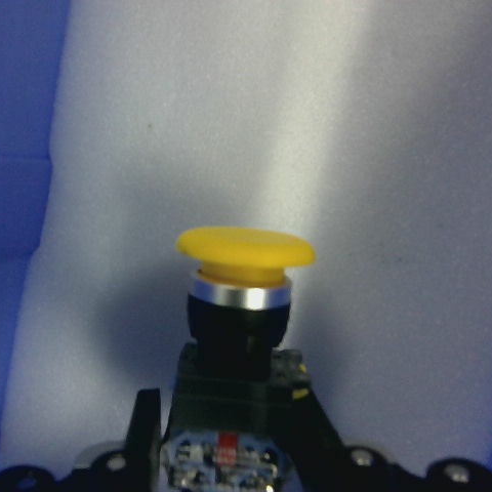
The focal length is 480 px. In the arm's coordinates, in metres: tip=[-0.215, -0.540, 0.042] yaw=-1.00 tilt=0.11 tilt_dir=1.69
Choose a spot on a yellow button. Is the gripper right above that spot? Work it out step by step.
Yellow button: pixel (236, 255)
Spot straight below the gripper: (224, 417)
Offset right in the picture ≈ 0.005 m
Offset up in the picture ≈ 0.058 m
Picture right, in the arm's axes = (cos(yaw), sin(yaw)) = (cos(-1.00), sin(-1.00)) = (0.540, -0.841)
Picture up, in the arm's axes = (-sin(yaw), cos(yaw)) = (0.841, 0.540)
Move = offset right × picture right + offset up × picture up = 0.005 × (0.540, -0.841) + 0.058 × (0.841, 0.540) = (0.051, 0.027) m
New position = tip + move = (-0.215, -0.540) + (0.051, 0.027) = (-0.164, -0.513) m
Length of the move = √(0.051² + 0.027²) = 0.058 m
Lined up (within 0.02 m)? 0.058 ≥ 0.02, so no
